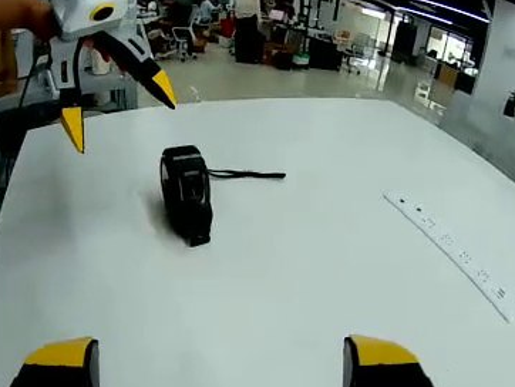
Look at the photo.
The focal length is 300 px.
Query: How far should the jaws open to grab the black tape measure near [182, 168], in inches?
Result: 2.1
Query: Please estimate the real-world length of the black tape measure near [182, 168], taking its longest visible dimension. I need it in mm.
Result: 109
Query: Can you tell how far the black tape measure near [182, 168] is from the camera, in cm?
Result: 31.8
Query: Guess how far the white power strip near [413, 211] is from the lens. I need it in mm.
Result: 416
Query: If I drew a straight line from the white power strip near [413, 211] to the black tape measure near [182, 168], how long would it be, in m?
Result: 0.368
